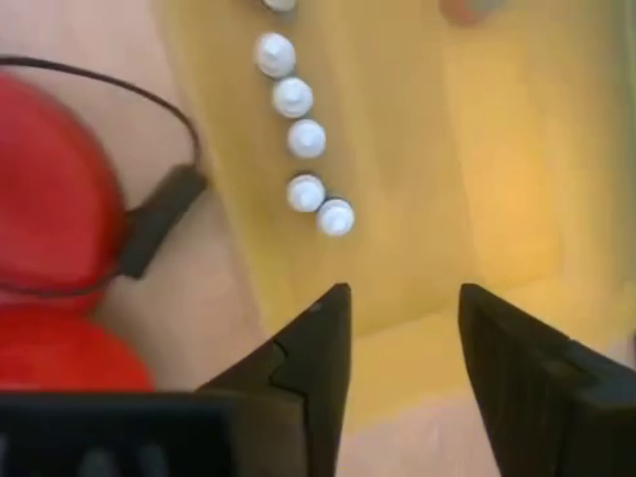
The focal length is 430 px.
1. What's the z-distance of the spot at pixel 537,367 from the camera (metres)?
0.064 m.
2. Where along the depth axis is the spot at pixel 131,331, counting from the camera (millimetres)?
250 mm.
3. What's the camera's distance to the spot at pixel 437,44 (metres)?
0.231 m.
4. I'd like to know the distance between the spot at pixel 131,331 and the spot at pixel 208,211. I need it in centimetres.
8.1 cm.
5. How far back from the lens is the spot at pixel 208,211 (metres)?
0.240 m.
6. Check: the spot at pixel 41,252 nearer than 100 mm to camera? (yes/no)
No.
